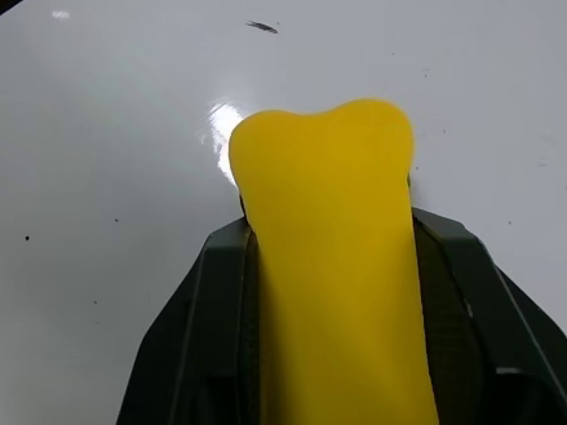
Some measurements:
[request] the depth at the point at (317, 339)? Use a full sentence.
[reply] The distance from the camera to the point at (317, 339) comes out to 8.5cm.
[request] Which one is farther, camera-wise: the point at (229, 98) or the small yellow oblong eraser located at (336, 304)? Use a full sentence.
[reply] Measured from the camera, the farther of the point at (229, 98) and the small yellow oblong eraser located at (336, 304) is the point at (229, 98).
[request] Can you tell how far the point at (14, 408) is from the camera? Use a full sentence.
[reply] Measured from the camera, the point at (14, 408) is 10.9cm away.
